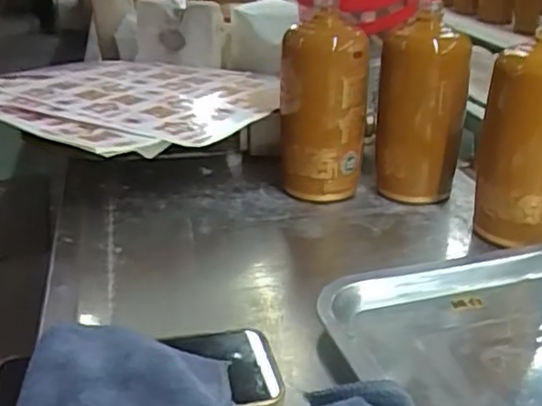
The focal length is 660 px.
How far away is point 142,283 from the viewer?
1.780ft

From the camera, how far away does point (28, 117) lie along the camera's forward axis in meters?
0.673

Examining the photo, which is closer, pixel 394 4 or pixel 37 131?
pixel 37 131

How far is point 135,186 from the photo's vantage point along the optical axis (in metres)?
0.707

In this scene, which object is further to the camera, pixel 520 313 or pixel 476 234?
pixel 476 234

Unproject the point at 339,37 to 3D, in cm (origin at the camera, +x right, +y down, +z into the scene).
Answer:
(6.7, -16.2, 64.0)

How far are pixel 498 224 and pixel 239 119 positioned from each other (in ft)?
0.873

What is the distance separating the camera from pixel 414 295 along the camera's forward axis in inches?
19.01

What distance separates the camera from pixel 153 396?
12.45 inches

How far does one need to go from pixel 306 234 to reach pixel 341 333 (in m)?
0.174

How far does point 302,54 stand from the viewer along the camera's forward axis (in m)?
0.669

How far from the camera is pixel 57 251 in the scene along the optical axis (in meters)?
0.571

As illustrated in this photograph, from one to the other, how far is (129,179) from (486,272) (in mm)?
385

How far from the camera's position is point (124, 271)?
0.546 m

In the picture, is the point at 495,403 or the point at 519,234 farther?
the point at 519,234

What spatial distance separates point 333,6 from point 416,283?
34.1 cm

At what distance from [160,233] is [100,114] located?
142 mm

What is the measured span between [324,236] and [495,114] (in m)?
0.190

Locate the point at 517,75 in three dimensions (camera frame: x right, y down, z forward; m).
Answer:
(0.209, -0.108, 0.543)

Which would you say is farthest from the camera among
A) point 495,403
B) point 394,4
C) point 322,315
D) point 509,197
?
point 394,4

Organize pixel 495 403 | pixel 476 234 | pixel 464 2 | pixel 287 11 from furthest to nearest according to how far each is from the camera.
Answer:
pixel 464 2 > pixel 287 11 > pixel 476 234 > pixel 495 403

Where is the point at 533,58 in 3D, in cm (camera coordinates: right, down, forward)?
(21.9, -12.1, 53.5)

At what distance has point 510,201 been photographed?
1.790ft
